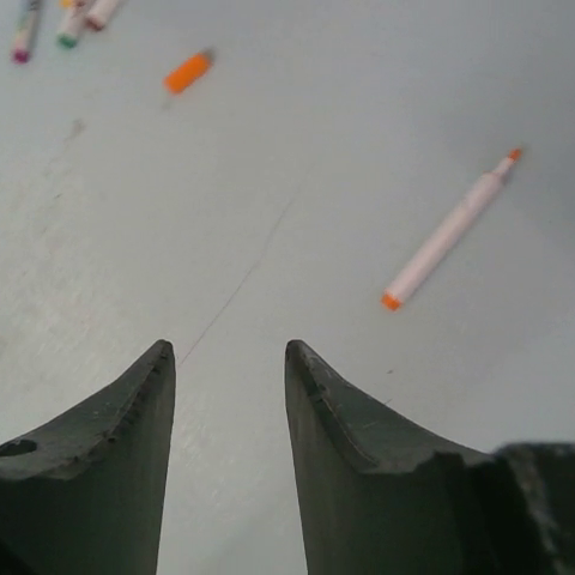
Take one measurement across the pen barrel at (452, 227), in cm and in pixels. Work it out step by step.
True size: about 8.8 cm
Opposite edges: (393, 298), (497, 176)
Apparent size = sqrt((497 - 393)^2 + (298 - 176)^2) = 160 px
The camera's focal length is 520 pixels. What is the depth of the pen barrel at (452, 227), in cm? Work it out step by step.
Distance from the camera = focal length * true size / apparent size = 520 * 8.8 / 160 = 28.6 cm
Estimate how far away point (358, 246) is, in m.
0.312
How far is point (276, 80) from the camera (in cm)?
32.9
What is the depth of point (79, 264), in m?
0.370
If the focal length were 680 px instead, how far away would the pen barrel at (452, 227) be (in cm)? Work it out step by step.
Distance from the camera = focal length * true size / apparent size = 680 * 8.8 / 160 = 37.4 cm
